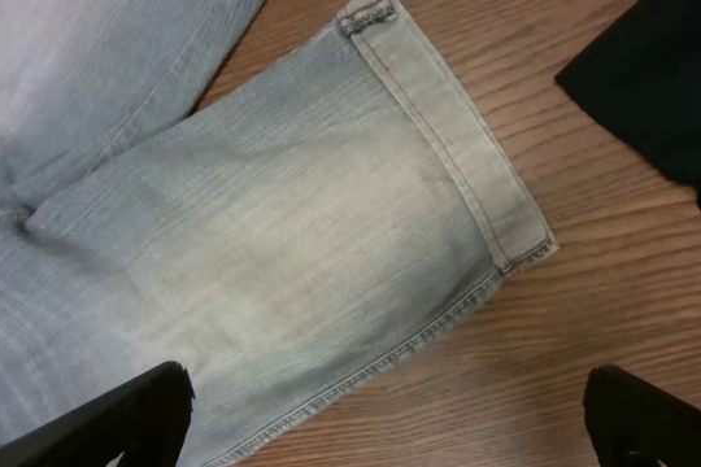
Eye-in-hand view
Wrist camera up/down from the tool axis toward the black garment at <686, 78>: up
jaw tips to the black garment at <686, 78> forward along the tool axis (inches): 6.7
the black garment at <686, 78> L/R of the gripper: right
